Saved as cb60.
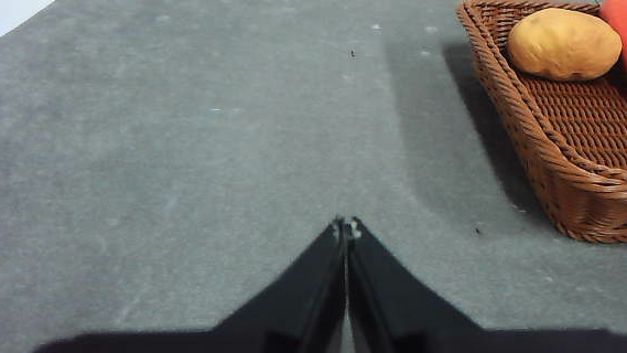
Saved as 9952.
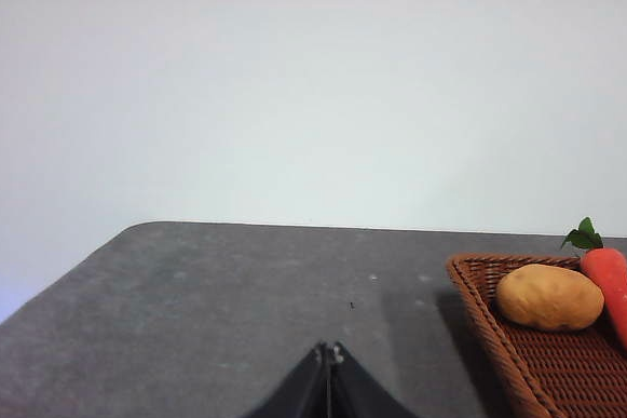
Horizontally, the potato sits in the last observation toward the right.
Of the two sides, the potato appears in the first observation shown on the right.
